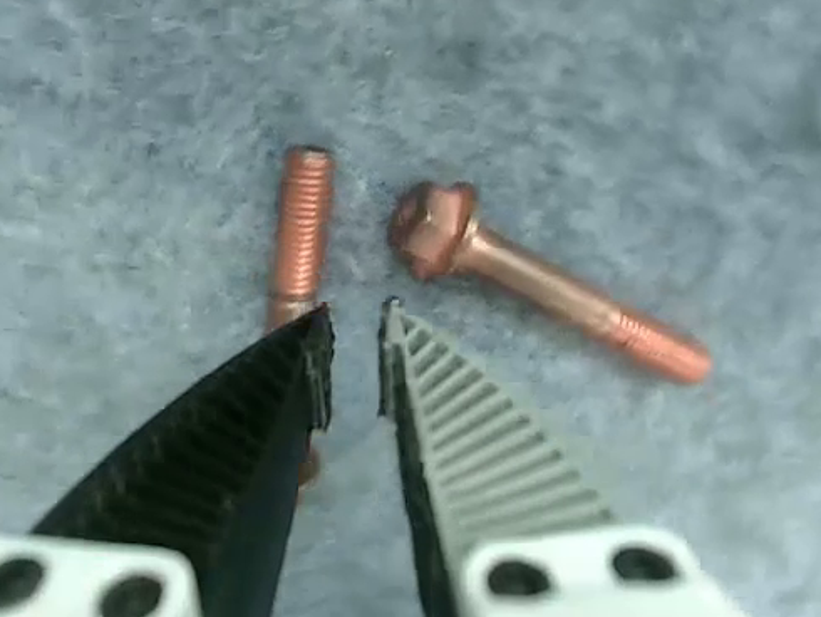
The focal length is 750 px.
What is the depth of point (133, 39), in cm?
14.4
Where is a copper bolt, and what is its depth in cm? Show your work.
Position in the image: (305, 205)
Edges: (276, 237), (326, 243)
Apparent size = √((326 − 276)² + (243 − 237)²) = 50 px
Real size ≈ 1.0 cm
Distance = focal length × real size / apparent size = 750 × 1.0 / 50 = 15.0 cm
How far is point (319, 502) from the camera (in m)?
0.175
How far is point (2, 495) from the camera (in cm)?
17.2
